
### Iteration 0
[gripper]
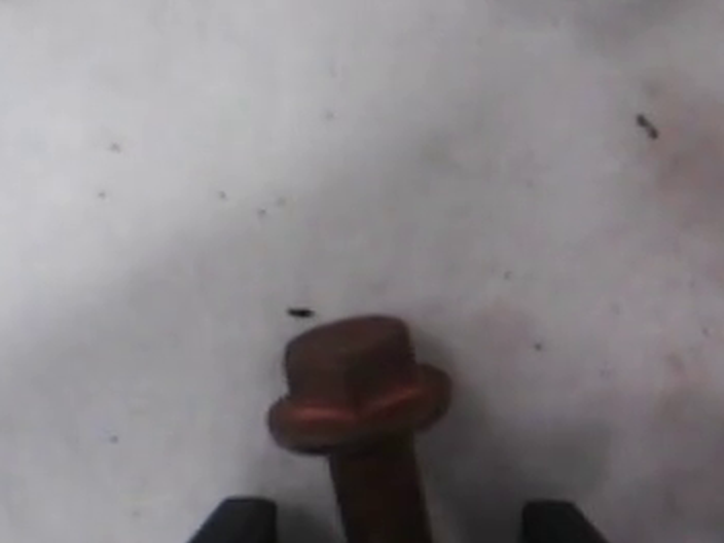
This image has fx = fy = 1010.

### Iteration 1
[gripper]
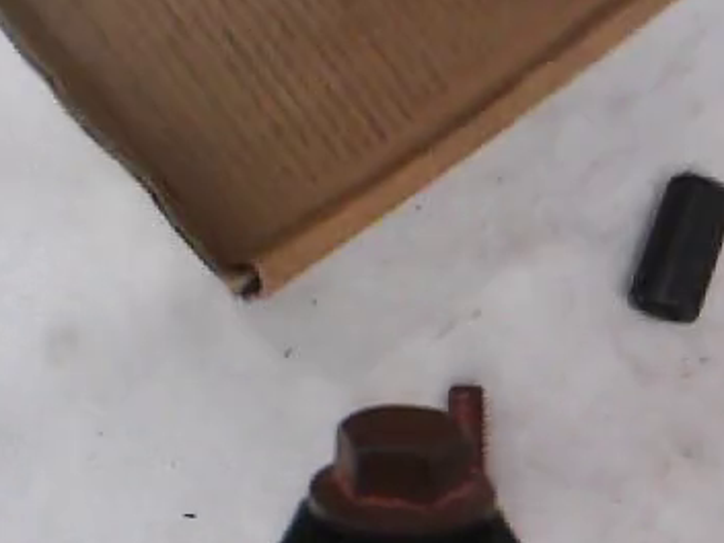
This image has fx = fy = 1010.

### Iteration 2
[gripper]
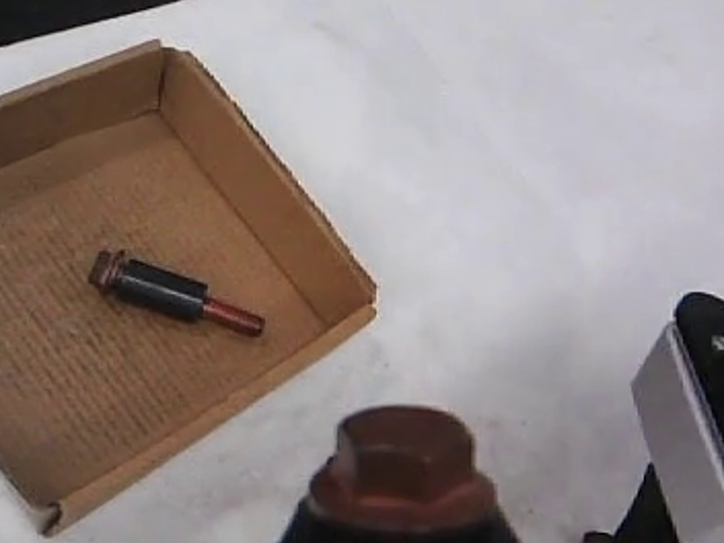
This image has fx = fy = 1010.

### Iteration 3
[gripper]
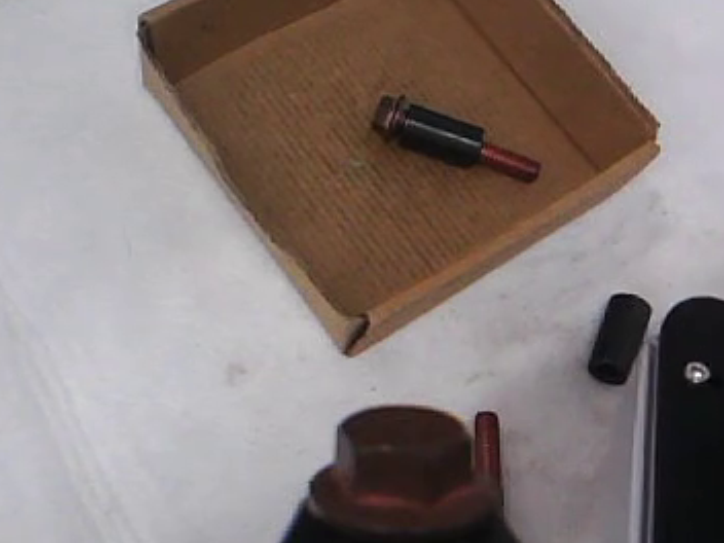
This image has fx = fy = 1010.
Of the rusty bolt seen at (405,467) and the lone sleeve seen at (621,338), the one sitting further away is the lone sleeve.
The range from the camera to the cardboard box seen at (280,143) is 42.8cm.
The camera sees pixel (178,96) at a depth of 39.2cm.
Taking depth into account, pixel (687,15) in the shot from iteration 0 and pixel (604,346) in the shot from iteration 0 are 3.8cm apart.
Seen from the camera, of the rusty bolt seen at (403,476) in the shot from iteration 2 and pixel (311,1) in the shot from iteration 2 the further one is pixel (311,1) in the shot from iteration 2.
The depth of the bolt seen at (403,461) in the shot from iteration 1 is 10.1cm.
